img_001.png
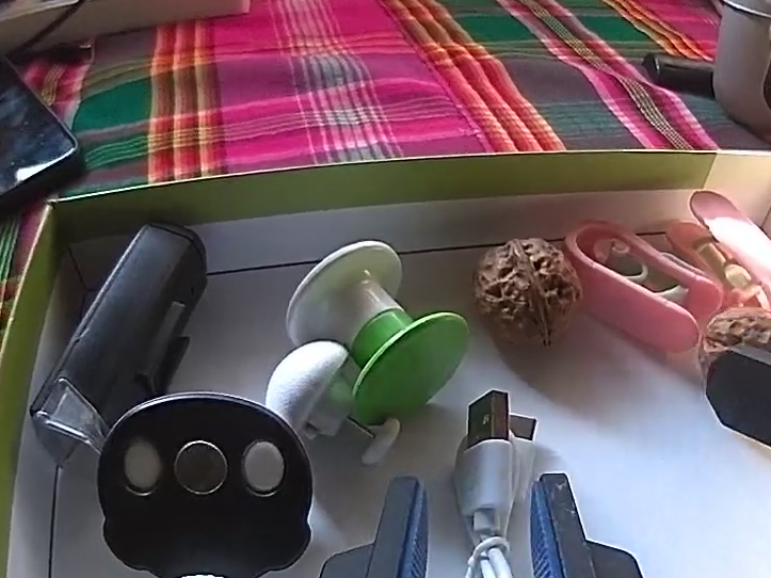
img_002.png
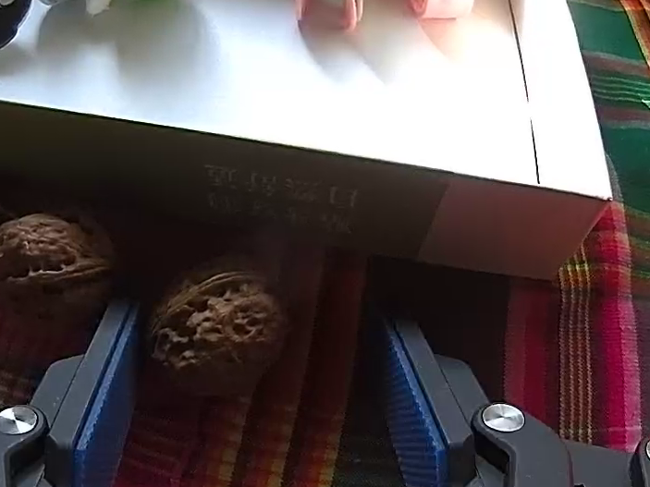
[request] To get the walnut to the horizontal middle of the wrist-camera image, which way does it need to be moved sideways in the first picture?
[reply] left
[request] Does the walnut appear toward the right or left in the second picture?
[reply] left
